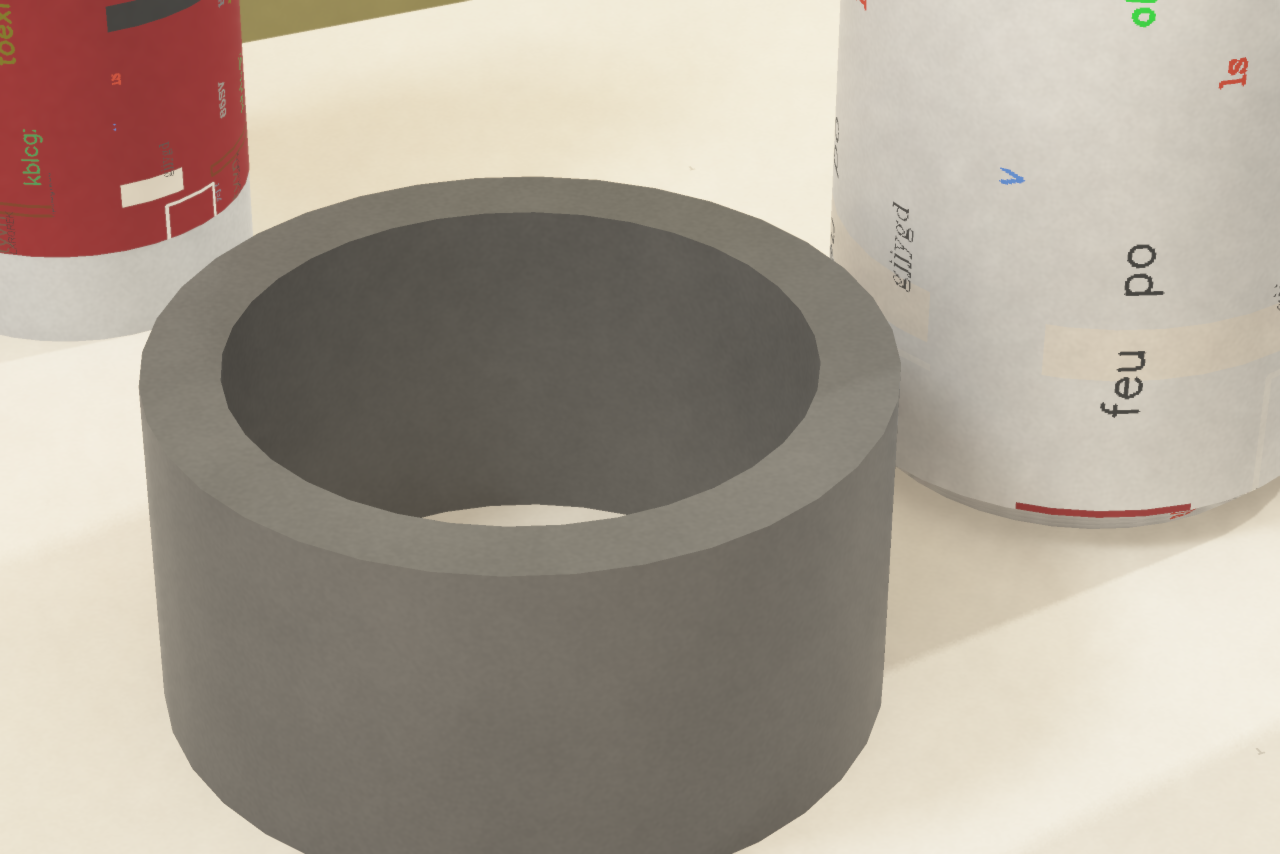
What's the range from the camera to the point at 1041,308? Roughly is fine. Answer: approximately 47 centimeters
For this image, determine the depth of the point at 1217,301. Roughly is fine. Answer: approximately 47 centimeters
please estimate depth for the point at 199,558
Roughly is fine. Answer: approximately 42 centimeters
What's the range from the camera to the point at 982,154? Roughly is fine. Answer: approximately 46 centimeters
